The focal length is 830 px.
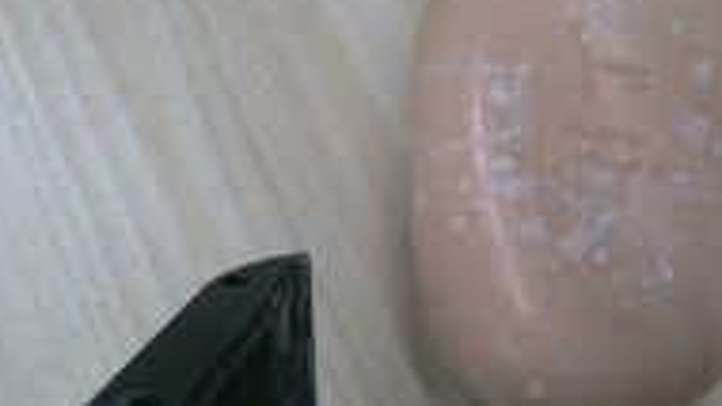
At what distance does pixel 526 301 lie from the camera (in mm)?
121

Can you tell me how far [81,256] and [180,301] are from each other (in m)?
0.019

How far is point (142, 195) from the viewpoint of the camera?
0.155 meters

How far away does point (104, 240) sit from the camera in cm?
15.4

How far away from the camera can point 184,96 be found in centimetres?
15.8

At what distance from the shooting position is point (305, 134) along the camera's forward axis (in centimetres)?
15.5

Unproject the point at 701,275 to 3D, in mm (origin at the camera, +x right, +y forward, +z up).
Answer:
(52, 119, -11)

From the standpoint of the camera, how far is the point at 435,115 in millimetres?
131

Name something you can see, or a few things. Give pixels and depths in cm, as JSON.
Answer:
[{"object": "soap", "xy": [583, 149], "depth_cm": 12.3}]

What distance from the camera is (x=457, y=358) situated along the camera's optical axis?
127 mm

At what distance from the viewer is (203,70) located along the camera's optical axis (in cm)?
15.9

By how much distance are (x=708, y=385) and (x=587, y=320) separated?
0.024 m

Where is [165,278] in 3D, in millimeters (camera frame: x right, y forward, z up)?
(-33, 151, -14)

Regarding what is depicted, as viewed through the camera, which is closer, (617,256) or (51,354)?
(617,256)

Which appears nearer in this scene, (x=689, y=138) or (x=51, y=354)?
(x=689, y=138)

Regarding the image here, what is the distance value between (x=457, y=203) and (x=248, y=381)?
2.20 inches

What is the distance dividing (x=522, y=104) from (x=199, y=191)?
0.201 ft
